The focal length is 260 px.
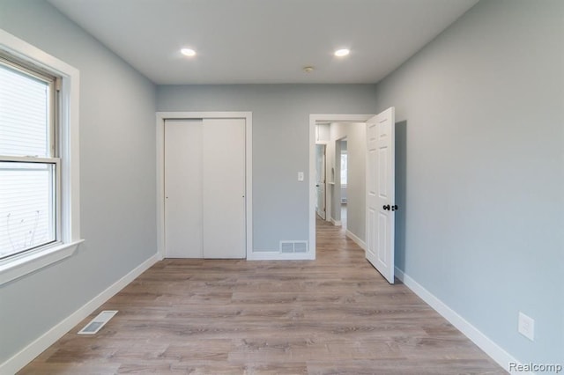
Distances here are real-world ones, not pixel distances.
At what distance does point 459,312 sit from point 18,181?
11.1 ft

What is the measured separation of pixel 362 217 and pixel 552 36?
10.7 ft

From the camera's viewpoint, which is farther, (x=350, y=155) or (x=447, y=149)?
(x=350, y=155)

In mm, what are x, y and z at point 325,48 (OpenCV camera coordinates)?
(431, -1372, 2584)

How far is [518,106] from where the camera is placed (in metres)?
1.59

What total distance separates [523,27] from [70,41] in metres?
3.19

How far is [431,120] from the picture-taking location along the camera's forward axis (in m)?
2.45

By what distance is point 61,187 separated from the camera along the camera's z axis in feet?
6.79

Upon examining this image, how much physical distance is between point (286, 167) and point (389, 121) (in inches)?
57.4

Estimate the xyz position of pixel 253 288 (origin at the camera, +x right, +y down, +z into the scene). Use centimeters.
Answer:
(-31, 109, 283)

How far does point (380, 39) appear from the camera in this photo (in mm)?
2398

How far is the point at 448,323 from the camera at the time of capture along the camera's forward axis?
2.14 metres

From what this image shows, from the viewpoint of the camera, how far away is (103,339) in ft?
6.38

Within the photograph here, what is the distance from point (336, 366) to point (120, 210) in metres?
2.50

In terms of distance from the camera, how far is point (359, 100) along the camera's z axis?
3664 mm

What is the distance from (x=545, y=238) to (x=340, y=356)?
140 cm

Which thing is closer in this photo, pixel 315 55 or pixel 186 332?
pixel 186 332

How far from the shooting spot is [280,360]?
1729 mm

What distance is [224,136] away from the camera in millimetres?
3701

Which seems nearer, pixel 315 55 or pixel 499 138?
pixel 499 138

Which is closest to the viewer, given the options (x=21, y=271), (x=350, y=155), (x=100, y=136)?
(x=21, y=271)

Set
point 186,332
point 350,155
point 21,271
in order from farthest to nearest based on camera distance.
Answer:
1. point 350,155
2. point 186,332
3. point 21,271

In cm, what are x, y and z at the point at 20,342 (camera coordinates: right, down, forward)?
(-167, 100, 167)
